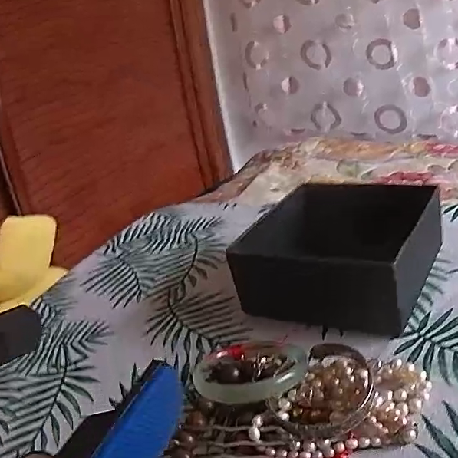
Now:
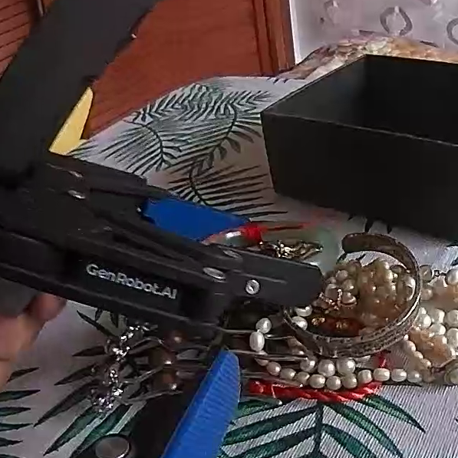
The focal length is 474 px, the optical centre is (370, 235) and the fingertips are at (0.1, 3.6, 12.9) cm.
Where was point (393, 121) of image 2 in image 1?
[330, 247]
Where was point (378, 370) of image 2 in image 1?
[348, 441]
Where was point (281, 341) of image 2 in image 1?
[272, 430]
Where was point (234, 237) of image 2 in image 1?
[223, 356]
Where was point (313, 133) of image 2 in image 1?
[268, 265]
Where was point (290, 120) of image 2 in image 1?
[248, 257]
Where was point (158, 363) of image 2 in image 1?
out of view
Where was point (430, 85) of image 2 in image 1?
[358, 209]
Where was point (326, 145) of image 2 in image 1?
[280, 274]
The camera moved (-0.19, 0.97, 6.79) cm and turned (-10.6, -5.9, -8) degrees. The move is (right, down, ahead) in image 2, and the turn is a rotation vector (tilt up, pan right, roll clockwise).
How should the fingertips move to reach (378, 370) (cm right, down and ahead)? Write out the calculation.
Match in image 1: (348, 441)
Lens distortion: too large to triangulate
Depth by eye ≈ 18.1 cm
Right of the camera = (x - centre x) · depth / focal length = (378 - 370) · 18.1 / 474 = 0.3 cm
Down from the camera = (y - centre y) · depth / focal length = (370 - 235) · 18.1 / 474 = 5.2 cm
From the fingertips = (right, down, depth) - fingertips = (0.3, 5.2, 18.1) - (0.1, 3.6, 12.9) = (0.2, 1.6, 5.2) cm
Between the fingers? no
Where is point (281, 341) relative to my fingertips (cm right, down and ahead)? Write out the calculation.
Match in image 1: (272, 430)
Lens distortion: too large to triangulate
Depth by eye ≈ 19.3 cm
Right of the camera = (x - centre x) · depth / focal length = (281 - 370) · 19.3 / 474 = -3.6 cm
Down from the camera = (y - centre y) · depth / focal length = (341 - 235) · 19.3 / 474 = 4.3 cm
From the fingertips = (right, down, depth) - fingertips = (-3.6, 4.3, 19.3) - (0.1, 3.6, 12.9) = (-3.7, 0.7, 6.4) cm
Between the fingers? no
